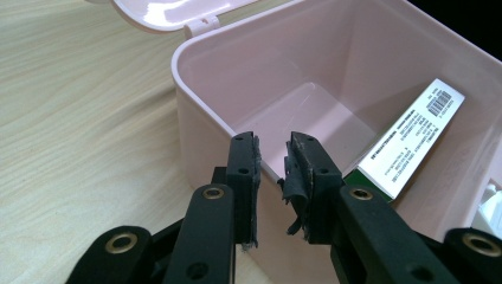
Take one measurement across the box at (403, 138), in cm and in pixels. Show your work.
Actual size ≈ 2.9 cm
Endpoints: (391, 126), (423, 157)
Size in the image = √((423 − 391)² + (157 − 126)²) = 45 px
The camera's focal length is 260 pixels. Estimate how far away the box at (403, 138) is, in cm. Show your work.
Depth = focal length × actual size ÷ size in the image = 260 × 2.9 ÷ 45 = 16.8 cm
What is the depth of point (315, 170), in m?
0.078
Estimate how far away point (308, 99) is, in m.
0.312
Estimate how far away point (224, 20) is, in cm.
36.2
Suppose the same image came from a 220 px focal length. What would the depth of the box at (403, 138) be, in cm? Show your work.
Depth = focal length × actual size ÷ size in the image = 220 × 2.9 ÷ 45 = 14.2 cm
